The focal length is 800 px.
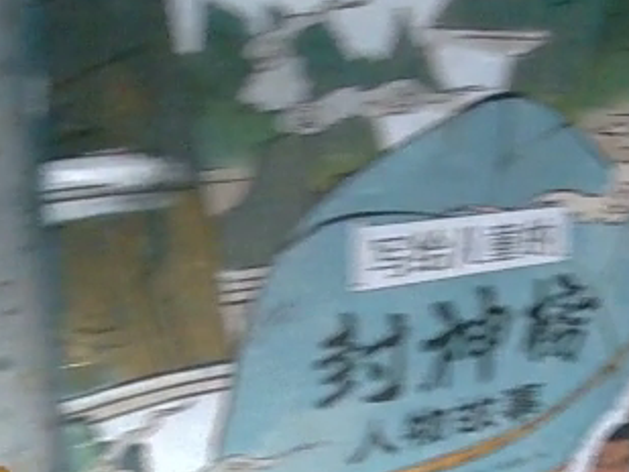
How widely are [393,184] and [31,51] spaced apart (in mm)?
73

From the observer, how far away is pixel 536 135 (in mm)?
177

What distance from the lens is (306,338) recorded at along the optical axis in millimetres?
164

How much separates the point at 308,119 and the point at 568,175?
69 millimetres

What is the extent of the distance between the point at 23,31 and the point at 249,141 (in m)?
0.042

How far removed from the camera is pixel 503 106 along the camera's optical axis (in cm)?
17.2

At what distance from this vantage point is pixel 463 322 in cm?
17.9

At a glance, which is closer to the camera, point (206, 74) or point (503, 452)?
point (206, 74)

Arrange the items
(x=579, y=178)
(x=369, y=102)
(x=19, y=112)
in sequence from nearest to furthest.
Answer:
(x=19, y=112) → (x=369, y=102) → (x=579, y=178)

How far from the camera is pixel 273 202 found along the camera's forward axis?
15.5cm

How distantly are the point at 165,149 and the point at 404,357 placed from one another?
69 mm

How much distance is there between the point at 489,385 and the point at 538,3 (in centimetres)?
8.9

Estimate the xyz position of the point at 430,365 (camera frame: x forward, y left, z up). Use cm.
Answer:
(17.7, -2.6, -2.9)

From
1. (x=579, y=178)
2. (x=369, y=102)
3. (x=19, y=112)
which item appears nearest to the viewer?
(x=19, y=112)

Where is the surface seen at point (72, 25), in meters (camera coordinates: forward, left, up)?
(0.135, 0.039, 0.035)

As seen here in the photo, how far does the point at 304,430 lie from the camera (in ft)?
0.552

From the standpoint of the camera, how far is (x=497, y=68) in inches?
6.68

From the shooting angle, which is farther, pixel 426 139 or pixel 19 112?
pixel 426 139

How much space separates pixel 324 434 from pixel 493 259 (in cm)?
5.4

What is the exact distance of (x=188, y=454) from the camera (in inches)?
6.25

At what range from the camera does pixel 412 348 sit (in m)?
0.175

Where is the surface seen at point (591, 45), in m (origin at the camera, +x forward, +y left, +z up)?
(0.178, -0.064, 0.044)
